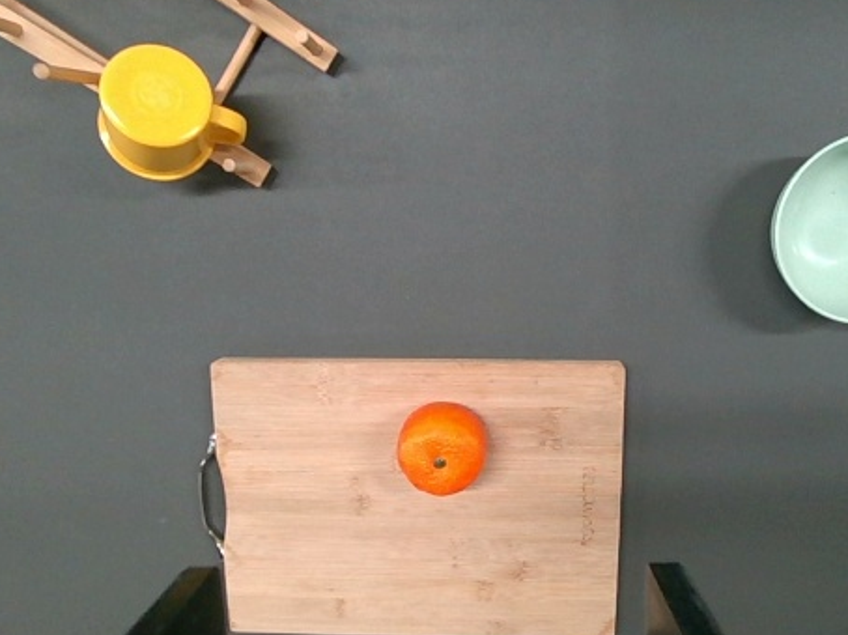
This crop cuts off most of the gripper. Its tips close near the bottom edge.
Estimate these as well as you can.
the orange located at <443, 434> camera depth:
0.540 m.
